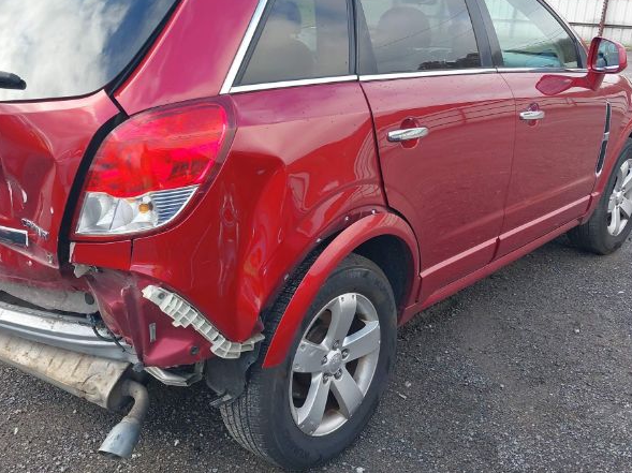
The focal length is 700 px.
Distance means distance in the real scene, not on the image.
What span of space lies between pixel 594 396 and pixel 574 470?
1.89ft

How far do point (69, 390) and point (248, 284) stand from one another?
2.36 ft

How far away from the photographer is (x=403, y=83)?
2.73m

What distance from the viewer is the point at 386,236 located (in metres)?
2.77

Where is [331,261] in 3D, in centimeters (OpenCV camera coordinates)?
(5, 8, 238)

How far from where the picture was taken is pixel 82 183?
2.04 m

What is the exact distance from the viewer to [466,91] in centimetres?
301

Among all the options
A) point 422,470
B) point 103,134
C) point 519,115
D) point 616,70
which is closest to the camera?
point 103,134

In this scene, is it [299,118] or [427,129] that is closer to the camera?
[299,118]

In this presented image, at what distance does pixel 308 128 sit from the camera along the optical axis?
2.29 meters

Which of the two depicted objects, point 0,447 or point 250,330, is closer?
point 250,330

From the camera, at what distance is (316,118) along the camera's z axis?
7.64 ft

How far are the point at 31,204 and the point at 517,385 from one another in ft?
7.44

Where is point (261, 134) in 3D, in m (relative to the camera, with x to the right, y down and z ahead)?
(-0.17, -0.32, 2.15)

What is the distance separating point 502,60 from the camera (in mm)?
3347

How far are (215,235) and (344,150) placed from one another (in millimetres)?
597

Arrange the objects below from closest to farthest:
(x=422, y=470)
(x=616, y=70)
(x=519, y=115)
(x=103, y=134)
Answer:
(x=103, y=134) → (x=422, y=470) → (x=519, y=115) → (x=616, y=70)

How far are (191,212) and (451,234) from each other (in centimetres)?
148

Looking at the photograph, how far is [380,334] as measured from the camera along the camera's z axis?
2.79 m

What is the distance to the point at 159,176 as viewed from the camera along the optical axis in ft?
6.52

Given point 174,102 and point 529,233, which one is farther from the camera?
point 529,233

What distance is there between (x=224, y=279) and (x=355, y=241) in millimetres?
550

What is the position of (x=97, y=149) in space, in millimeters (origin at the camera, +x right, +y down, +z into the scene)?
(-644, -256, 2017)
